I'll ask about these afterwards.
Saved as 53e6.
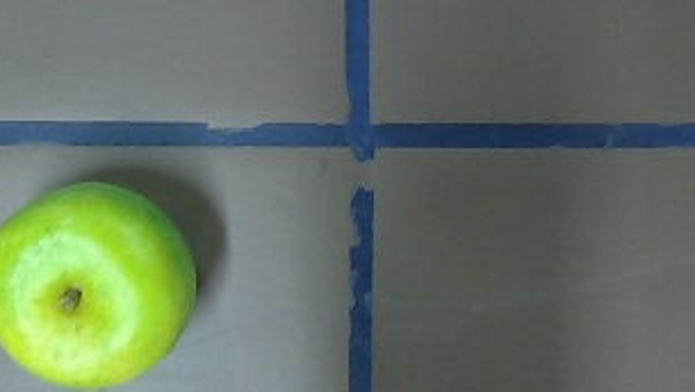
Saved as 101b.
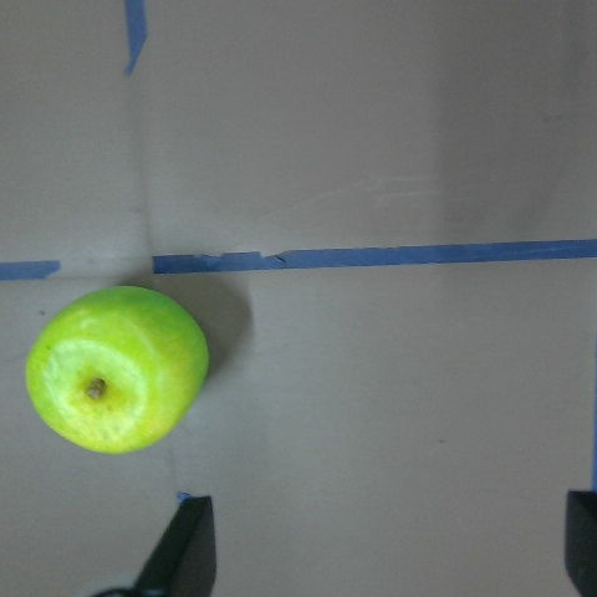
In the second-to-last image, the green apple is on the left.
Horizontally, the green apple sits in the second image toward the left.
